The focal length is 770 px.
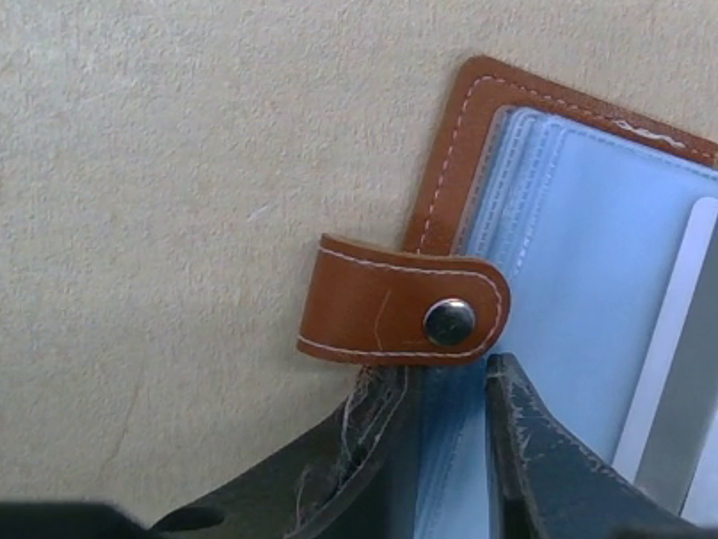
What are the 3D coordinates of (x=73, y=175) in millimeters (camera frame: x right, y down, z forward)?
(-48, -16, 142)

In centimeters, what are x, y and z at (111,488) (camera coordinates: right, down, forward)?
(-4.6, 4.1, 15.6)

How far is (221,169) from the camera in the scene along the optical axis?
0.472ft

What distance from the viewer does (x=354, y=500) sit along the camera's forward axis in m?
0.079

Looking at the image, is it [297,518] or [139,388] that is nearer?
[297,518]

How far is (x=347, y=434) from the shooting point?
0.330 ft

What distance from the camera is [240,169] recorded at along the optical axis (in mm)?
144

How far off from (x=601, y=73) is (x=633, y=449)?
0.259ft

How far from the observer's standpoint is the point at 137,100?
140 millimetres

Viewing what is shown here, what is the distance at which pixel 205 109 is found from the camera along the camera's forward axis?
5.56 inches

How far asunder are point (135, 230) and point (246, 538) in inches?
3.48

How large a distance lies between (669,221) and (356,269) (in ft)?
0.209

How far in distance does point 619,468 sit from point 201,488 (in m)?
0.086

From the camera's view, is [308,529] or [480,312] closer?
[308,529]

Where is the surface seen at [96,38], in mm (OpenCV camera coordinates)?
(-43, -39, 137)

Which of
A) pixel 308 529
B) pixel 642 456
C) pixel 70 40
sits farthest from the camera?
pixel 642 456

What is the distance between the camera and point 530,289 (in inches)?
5.90

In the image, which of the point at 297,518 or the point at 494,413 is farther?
the point at 494,413

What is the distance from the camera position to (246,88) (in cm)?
14.1

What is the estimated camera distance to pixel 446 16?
141 millimetres

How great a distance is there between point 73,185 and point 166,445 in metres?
0.051

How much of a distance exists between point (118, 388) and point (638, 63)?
11.9 centimetres

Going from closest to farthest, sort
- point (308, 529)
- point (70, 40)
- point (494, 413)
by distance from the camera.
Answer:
point (308, 529) < point (494, 413) < point (70, 40)
